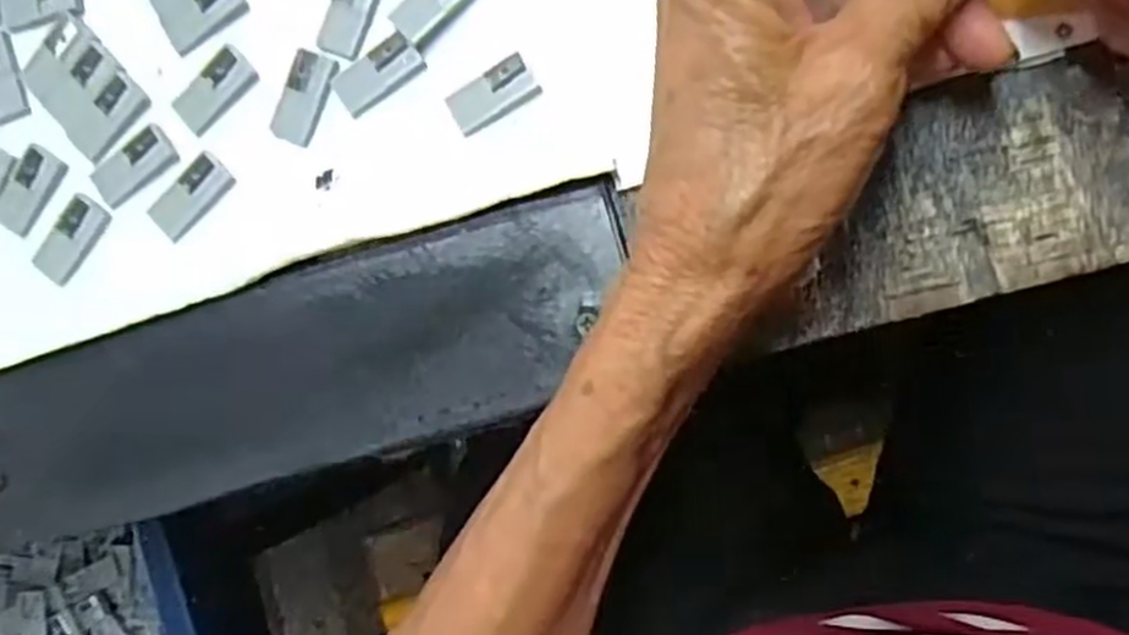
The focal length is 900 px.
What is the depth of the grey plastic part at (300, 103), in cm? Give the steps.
Edge pixels: (319, 54), (286, 140)
True size: about 2.8 cm
Apparent size = sqrt((319 - 286)^2 + (140 - 54)^2) = 92 px
Distance from the camera = focal length * true size / apparent size = 900 * 2.8 / 92 = 27.4 cm
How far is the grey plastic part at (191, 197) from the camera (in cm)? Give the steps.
Edge pixels: (221, 164), (159, 228)
True size: about 2.8 cm
Apparent size = sqrt((221 - 159)^2 + (228 - 164)^2) = 89 px
Distance from the camera = focal length * true size / apparent size = 900 * 2.8 / 89 = 28.3 cm
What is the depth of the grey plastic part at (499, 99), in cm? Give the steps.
Edge pixels: (454, 120), (531, 71)
True size: about 2.7 cm
Apparent size = sqrt((531 - 454)^2 + (120 - 71)^2) = 91 px
Distance from the camera = focal length * true size / apparent size = 900 * 2.7 / 91 = 26.7 cm
